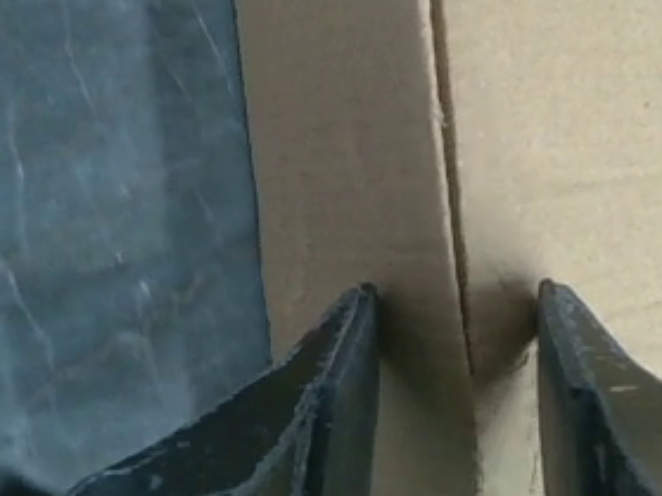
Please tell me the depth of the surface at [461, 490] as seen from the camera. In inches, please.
It's roughly 5.6 inches from the lens.
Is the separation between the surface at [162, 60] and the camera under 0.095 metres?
no
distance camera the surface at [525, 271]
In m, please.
It's about 0.144 metres away.
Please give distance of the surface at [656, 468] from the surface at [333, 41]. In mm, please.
I get 98 millimetres.
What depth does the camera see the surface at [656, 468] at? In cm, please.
Around 7.6 centimetres.
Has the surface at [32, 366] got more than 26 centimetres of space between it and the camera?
no
